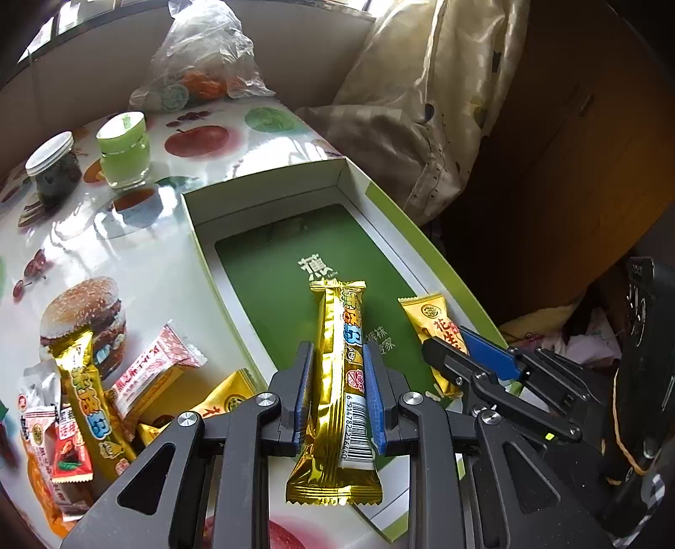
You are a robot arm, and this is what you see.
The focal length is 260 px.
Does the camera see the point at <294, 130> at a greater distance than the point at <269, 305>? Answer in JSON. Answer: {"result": true}
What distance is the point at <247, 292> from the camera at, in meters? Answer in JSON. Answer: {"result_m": 0.162}
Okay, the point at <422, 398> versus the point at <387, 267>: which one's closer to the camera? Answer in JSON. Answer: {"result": "point at <422, 398>"}
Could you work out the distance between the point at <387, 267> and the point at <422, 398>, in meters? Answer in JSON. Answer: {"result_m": 0.138}
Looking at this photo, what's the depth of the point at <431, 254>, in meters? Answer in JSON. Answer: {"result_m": 0.185}
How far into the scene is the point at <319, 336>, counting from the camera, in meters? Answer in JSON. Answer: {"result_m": 0.126}
